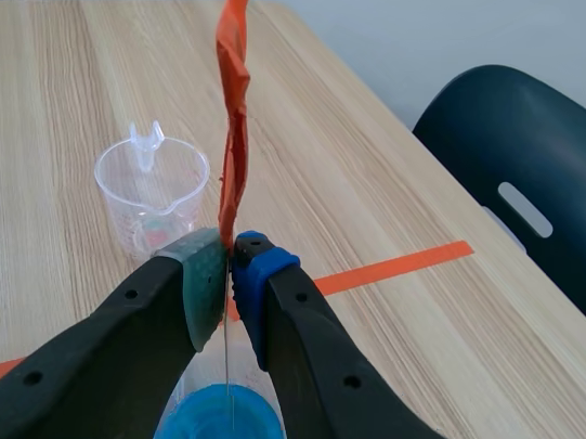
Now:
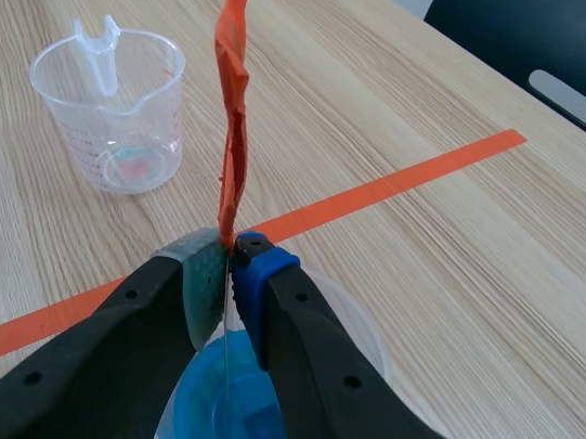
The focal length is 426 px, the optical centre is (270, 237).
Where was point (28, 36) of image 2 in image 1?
[86, 107]
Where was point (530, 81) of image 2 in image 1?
[498, 190]
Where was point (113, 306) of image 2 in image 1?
on the gripper
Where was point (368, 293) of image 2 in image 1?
hidden
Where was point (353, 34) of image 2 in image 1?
[350, 138]
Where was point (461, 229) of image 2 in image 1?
[405, 321]
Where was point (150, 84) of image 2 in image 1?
[180, 176]
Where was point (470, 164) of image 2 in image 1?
[423, 267]
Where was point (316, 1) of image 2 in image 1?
[325, 103]
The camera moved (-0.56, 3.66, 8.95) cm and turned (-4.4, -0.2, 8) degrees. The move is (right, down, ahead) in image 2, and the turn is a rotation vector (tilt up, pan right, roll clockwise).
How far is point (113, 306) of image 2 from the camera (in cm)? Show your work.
In image 1: it moves with the camera, so can't triangulate
Depth by eye ≈ 8.4 cm
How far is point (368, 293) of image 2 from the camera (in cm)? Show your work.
In image 1: hidden, so can't triangulate
Depth by eye ≈ 27.6 cm
